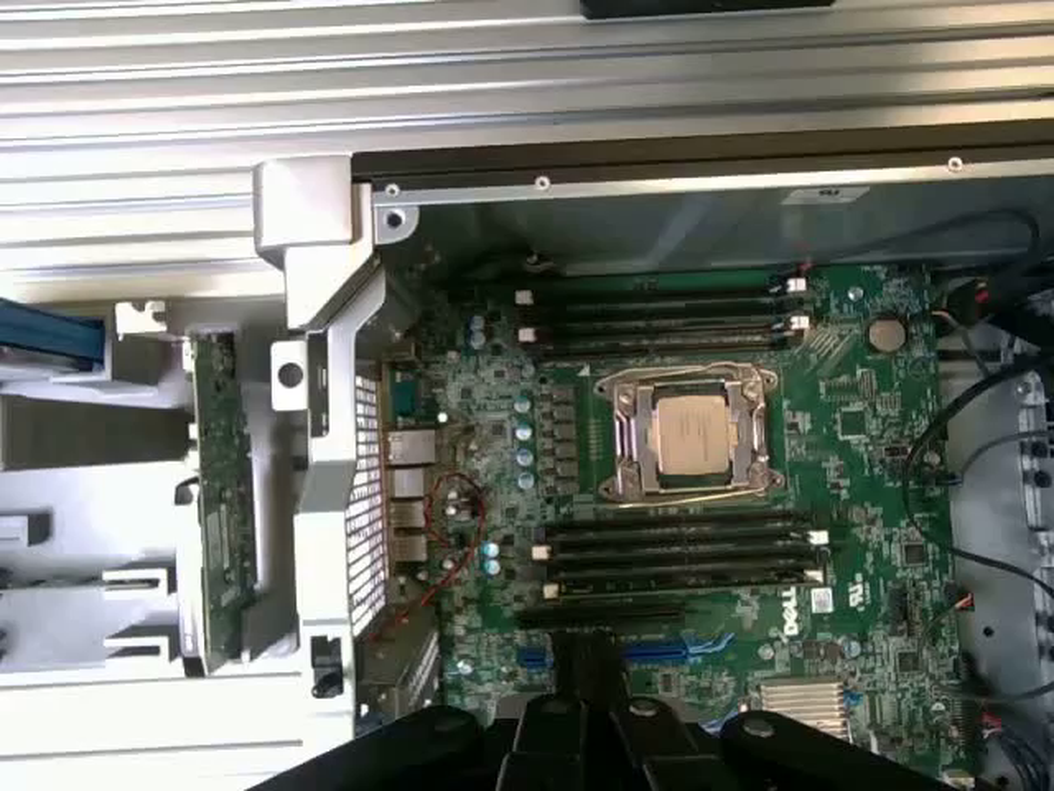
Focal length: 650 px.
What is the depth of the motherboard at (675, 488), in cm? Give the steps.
True size ≈ 23.5 cm
Edges: (669, 274), (681, 699)
Size in the image = √((681 - 669)² + (699 - 274)²) = 425 px
Distance from the camera = focal length · true size / size in the image = 650 · 23.5 / 425 = 35.9 cm
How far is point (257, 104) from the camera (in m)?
0.392
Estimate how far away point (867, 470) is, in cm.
35.8
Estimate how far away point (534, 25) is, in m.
0.396
